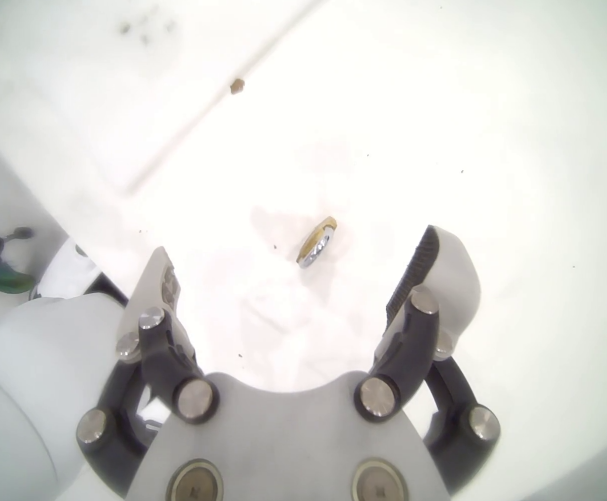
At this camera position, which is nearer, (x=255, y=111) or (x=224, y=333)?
(x=255, y=111)

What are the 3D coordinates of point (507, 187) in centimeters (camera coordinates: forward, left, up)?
(20.2, -17.2, 5.3)

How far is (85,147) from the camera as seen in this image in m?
0.222

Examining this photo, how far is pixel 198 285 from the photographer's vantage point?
25.0 centimetres

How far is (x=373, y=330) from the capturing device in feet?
0.801

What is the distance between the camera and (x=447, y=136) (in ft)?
0.644

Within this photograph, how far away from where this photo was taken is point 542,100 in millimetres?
182

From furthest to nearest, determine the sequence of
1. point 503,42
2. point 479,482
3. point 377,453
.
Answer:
point 479,482 → point 503,42 → point 377,453

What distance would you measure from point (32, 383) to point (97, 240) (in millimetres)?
172

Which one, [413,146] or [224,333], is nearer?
[413,146]

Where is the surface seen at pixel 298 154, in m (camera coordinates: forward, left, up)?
(0.210, 0.005, 0.084)

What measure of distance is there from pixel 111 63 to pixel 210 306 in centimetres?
25.7

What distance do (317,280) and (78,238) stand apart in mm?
267

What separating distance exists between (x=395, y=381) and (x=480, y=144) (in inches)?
8.48

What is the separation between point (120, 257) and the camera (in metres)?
0.249

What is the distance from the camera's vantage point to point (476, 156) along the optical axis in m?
0.198

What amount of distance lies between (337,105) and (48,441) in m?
0.445

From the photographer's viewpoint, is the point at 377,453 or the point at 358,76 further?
the point at 358,76

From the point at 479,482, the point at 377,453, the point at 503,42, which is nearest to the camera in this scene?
the point at 377,453

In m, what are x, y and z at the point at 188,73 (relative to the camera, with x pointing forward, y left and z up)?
(0.198, 0.104, 0.158)

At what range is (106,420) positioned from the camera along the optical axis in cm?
6.4

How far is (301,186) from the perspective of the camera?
0.217 metres

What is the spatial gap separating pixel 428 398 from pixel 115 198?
384 millimetres
